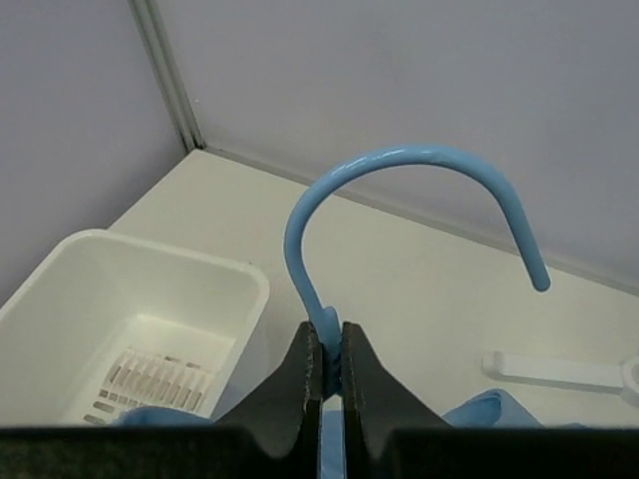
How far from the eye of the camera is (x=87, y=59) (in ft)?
2.627

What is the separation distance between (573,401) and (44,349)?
2.056 ft

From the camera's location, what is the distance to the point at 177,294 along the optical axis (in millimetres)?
665

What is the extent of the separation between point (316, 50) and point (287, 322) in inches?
14.82

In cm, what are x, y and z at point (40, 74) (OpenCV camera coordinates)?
(-38.4, -22.7, 74.5)

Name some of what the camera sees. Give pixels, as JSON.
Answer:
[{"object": "light blue hanger", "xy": [414, 152]}]

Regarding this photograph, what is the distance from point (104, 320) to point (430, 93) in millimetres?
518

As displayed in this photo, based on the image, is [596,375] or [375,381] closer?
[375,381]

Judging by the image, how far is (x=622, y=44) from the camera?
52.2 cm

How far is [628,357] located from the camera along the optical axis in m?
0.636

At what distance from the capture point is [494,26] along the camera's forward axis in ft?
1.895

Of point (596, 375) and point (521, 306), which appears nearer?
point (596, 375)

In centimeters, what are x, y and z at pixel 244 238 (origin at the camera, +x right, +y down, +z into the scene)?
(-11.8, -0.1, 84.5)

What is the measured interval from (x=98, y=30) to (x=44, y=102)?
13.6 cm

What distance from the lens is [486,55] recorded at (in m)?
0.606

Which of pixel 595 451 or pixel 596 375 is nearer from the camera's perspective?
pixel 595 451

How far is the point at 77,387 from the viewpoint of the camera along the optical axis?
25.87 inches

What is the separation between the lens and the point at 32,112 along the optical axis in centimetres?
75.2
